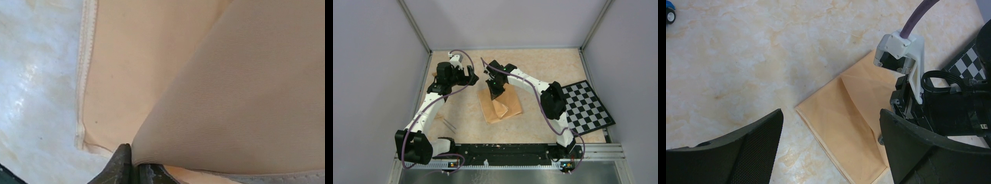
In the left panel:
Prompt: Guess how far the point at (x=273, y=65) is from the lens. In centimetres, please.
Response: The depth of the point at (x=273, y=65) is 16.0 cm.

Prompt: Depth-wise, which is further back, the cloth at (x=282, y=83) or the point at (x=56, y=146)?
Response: Of the cloth at (x=282, y=83) and the point at (x=56, y=146), the one sitting further away is the point at (x=56, y=146).

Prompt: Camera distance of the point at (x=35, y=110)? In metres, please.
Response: The distance from the camera to the point at (x=35, y=110) is 0.285 m.

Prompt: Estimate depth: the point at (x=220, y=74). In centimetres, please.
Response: The point at (x=220, y=74) appears at a camera distance of 14.9 cm.

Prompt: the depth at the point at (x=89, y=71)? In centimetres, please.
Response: The point at (x=89, y=71) lies at roughly 24.4 cm from the camera.

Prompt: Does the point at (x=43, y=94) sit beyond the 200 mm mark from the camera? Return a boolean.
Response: true

